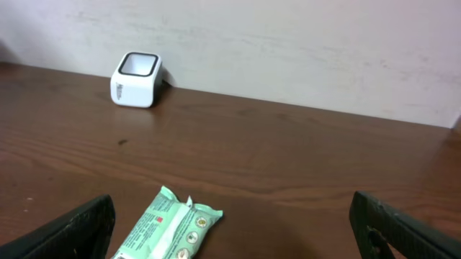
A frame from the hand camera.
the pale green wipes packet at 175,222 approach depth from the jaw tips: 10.4 cm
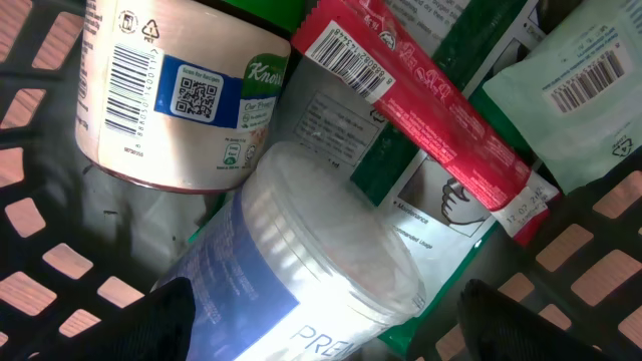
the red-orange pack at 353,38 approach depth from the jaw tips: 5.8 cm
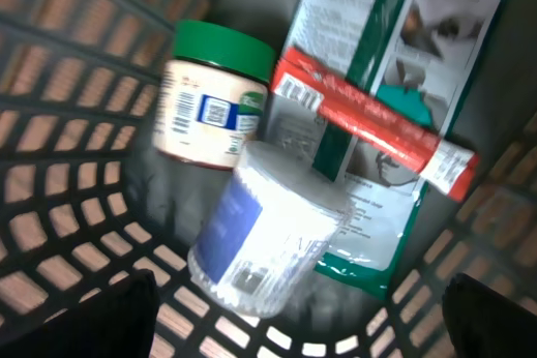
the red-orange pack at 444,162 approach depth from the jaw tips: 13.8 cm
